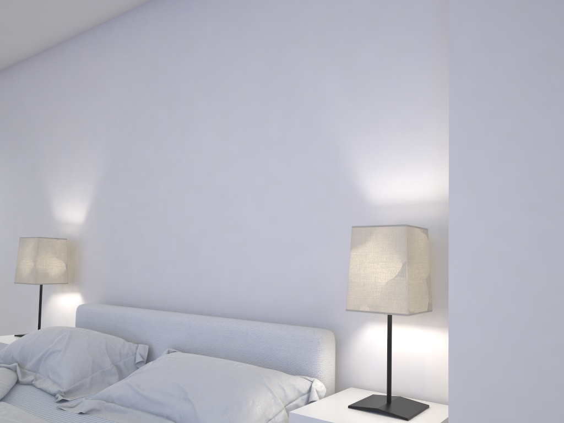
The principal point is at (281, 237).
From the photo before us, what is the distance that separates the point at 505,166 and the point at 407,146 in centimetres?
52

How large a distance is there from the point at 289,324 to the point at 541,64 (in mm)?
1285

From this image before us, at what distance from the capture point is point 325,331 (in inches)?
70.9

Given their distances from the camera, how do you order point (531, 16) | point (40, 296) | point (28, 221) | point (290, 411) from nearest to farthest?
1. point (531, 16)
2. point (290, 411)
3. point (40, 296)
4. point (28, 221)

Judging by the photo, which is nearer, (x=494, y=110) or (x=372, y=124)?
(x=494, y=110)

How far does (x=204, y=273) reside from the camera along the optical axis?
2.34 meters

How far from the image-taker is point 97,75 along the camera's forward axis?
9.75 ft

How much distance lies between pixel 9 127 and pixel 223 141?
2225 millimetres

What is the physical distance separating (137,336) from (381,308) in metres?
1.33

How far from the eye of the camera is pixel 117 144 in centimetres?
281

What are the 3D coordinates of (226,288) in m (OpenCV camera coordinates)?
(-0.26, 0.23, 2.25)

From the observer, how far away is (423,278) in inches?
61.3

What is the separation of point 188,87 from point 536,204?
181 centimetres

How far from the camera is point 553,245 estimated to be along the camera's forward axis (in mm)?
1205

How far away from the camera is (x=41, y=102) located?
3.36 m

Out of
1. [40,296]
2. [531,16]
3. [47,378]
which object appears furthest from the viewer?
[40,296]

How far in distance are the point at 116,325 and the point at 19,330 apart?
137 cm

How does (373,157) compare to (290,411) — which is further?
(373,157)

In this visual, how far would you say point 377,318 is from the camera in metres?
1.80

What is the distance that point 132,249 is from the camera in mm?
2675

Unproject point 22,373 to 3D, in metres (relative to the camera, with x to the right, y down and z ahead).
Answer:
(-1.19, 0.62, 2.23)

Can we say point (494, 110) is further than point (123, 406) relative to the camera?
No

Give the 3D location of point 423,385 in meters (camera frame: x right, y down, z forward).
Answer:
(0.49, 0.51, 1.68)
